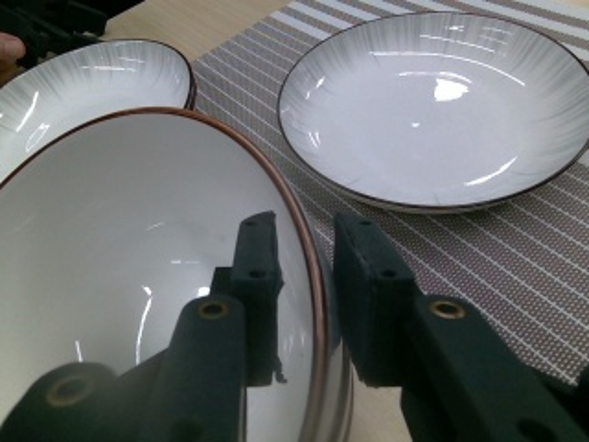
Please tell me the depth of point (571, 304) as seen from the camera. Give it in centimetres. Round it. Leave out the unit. 20
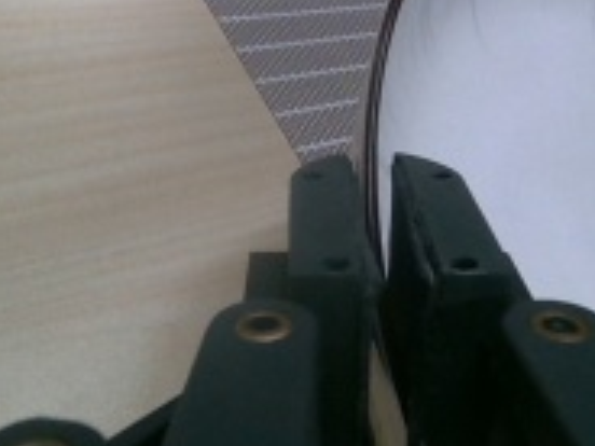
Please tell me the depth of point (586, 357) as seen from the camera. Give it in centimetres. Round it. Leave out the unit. 7
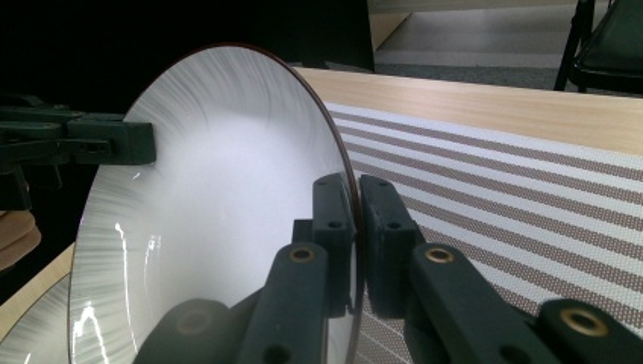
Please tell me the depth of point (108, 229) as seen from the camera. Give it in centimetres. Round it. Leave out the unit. 19
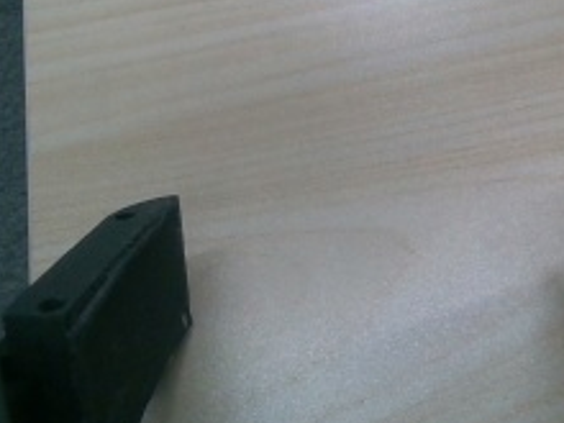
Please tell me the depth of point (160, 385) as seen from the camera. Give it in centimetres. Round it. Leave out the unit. 10
